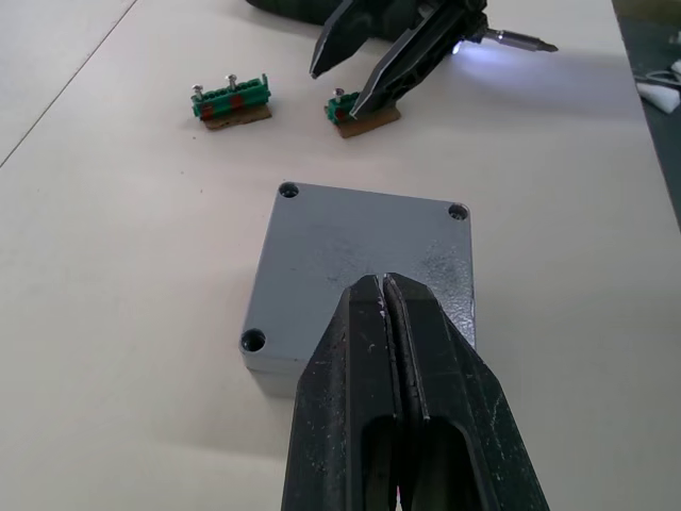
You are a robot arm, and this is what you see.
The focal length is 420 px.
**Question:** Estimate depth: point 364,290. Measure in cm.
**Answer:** 8cm

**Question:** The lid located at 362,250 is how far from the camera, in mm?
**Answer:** 149mm

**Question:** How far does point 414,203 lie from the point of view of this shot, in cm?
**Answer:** 17cm

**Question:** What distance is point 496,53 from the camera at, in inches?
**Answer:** 12in

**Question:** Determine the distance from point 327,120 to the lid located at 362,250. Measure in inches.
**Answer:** 6in

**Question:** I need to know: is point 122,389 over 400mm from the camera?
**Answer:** No

